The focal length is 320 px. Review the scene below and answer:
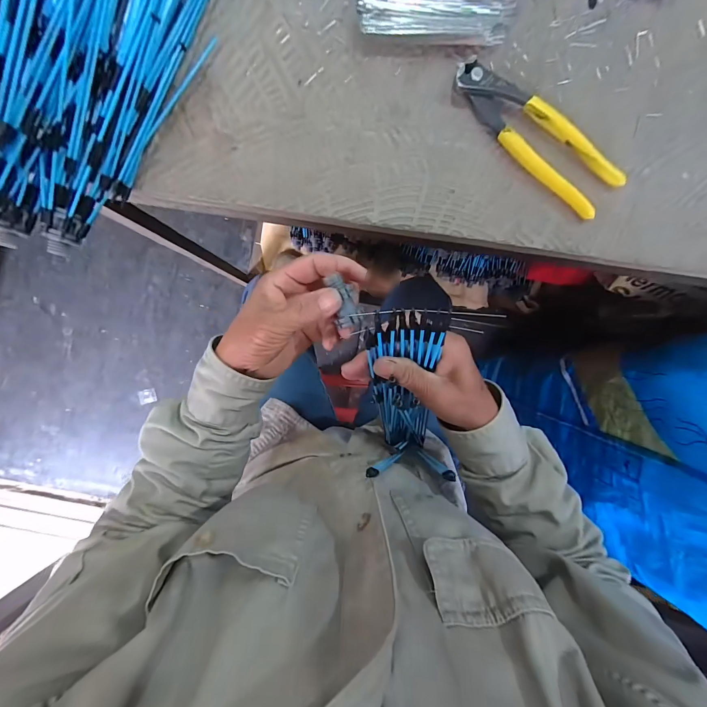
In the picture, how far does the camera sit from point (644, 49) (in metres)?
0.275

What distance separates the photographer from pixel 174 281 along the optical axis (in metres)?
1.056

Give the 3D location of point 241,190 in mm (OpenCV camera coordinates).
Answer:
(-101, -147, 289)

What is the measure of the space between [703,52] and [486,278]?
0.533 meters

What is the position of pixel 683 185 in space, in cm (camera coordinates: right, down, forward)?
(28.4, -14.4, 27.5)

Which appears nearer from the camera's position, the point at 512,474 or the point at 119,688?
the point at 119,688

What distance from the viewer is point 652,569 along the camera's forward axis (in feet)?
1.339

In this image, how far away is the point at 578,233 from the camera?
282mm

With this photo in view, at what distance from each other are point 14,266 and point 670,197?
1.560 metres

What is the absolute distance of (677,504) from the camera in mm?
366

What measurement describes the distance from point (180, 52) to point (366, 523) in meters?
0.419

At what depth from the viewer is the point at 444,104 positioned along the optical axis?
0.932 ft

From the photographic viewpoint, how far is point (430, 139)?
0.936 feet

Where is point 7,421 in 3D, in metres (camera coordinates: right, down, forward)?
(-1.130, 0.221, 1.044)

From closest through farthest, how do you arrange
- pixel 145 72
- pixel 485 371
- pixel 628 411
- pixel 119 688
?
pixel 119 688 < pixel 145 72 < pixel 628 411 < pixel 485 371

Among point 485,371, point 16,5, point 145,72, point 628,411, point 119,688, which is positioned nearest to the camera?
point 119,688

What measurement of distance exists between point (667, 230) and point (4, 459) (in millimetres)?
1669

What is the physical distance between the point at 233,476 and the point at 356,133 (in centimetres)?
33.6

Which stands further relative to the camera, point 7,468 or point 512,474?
point 7,468

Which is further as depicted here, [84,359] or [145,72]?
[84,359]

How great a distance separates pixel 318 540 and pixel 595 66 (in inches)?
17.65

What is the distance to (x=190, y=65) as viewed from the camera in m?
0.288

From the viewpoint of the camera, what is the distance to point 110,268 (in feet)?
3.358
